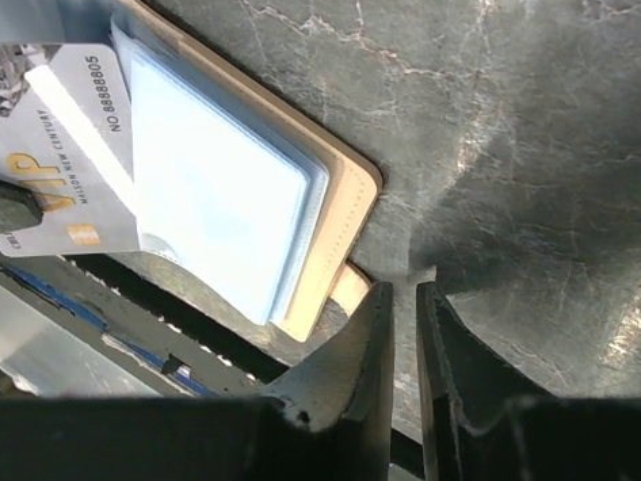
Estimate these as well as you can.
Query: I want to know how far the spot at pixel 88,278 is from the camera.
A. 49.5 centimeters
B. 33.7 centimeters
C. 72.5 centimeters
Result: B.
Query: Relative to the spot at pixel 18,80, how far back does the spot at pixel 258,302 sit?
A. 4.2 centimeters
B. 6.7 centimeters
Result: A.
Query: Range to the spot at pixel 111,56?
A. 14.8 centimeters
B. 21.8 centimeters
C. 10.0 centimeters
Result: A.
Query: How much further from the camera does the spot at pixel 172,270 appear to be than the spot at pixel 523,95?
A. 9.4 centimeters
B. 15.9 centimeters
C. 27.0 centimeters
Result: B.
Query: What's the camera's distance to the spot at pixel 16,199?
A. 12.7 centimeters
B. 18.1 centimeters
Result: B.
